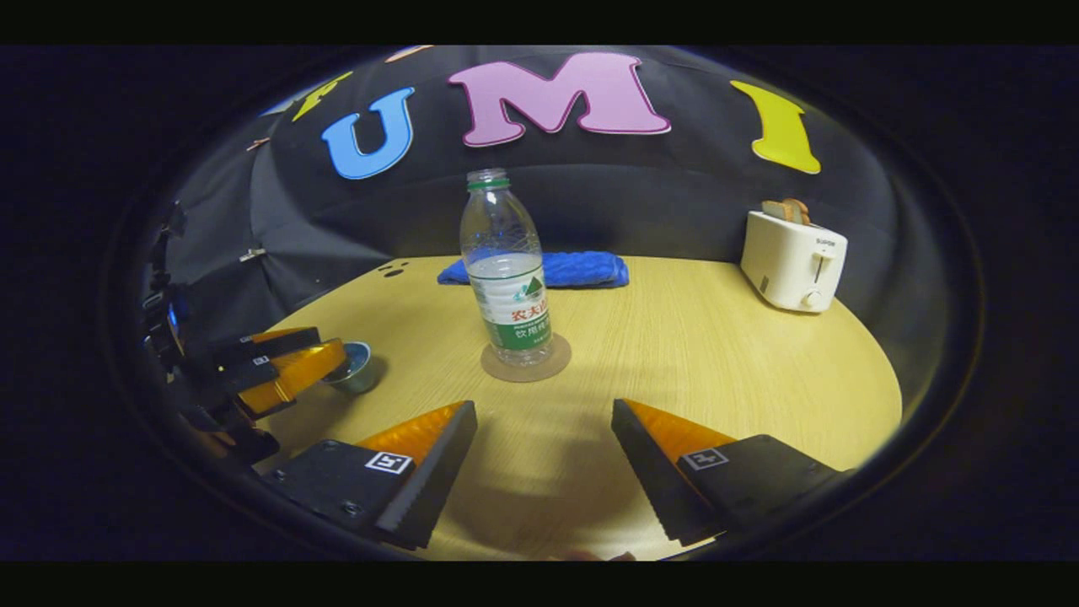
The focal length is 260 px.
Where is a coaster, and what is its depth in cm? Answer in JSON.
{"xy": [537, 372], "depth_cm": 25.4}
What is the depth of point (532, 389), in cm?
23.6
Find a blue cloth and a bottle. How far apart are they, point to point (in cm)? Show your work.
Blue cloth: at (593, 268), depth ≈ 41.2 cm
Bottle: at (500, 239), depth ≈ 17.2 cm
Difference in the image plane ≈ 12.4 cm
Depth difference = 41.2 - 17.2 = 24.0 cm
Straight-line distance = √(difference in the image plane² + depth difference²) = √(12.4² + 24.0²) = 27.0 cm
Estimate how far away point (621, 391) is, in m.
0.221
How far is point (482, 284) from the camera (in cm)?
19.3
